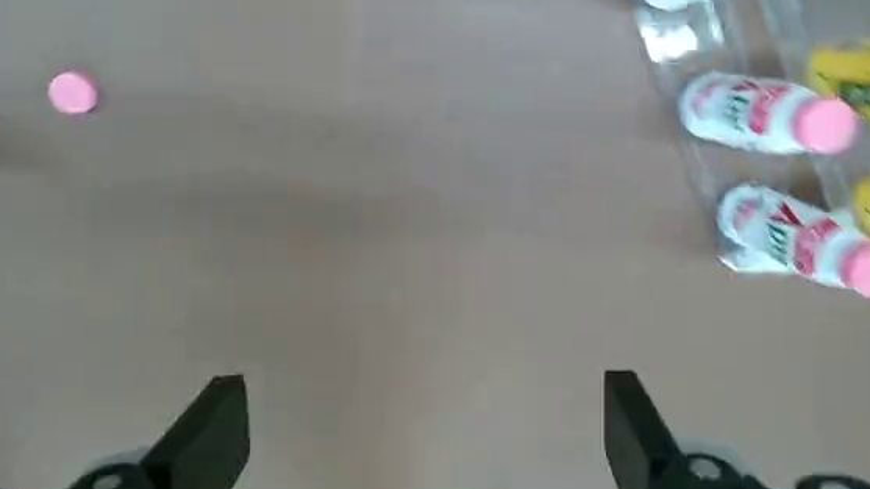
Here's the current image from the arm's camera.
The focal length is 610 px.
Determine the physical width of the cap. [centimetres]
5.0
